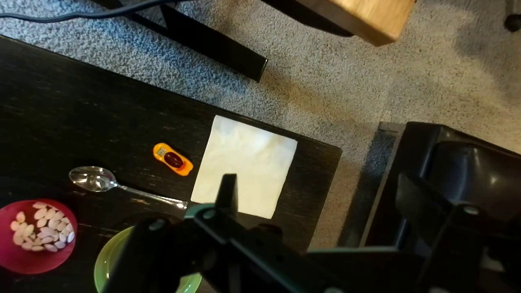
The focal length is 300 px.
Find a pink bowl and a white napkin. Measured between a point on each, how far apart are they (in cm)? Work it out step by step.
Pink bowl: pixel (36, 264), depth ≈ 49.7 cm
White napkin: pixel (248, 162), depth ≈ 56.4 cm
Difference across the image ≈ 38.6 cm
Depth difference = 56.4 - 49.7 = 6.7 cm
Distance = √(difference across the image² + depth difference²) = √(38.6² + 6.7²) = 39.2 cm
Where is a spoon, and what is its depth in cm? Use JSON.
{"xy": [95, 179], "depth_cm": 50.1}
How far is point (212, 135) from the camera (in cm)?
54.3
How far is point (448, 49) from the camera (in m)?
1.089
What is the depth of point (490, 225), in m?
0.111
